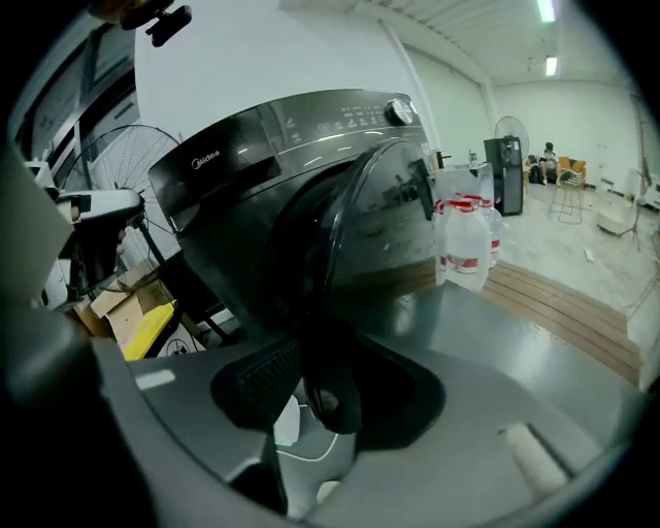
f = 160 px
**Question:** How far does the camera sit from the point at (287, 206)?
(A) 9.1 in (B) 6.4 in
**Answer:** (A) 9.1 in

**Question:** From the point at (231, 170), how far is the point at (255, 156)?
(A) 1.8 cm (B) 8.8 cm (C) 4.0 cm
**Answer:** (C) 4.0 cm

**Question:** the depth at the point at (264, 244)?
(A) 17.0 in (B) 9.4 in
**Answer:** (B) 9.4 in

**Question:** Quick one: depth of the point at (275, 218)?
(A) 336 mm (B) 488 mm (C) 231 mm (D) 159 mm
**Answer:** (C) 231 mm

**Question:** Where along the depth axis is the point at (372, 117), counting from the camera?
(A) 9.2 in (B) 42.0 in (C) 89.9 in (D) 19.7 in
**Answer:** (A) 9.2 in

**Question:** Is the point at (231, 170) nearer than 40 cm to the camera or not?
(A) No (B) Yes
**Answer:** (B) Yes

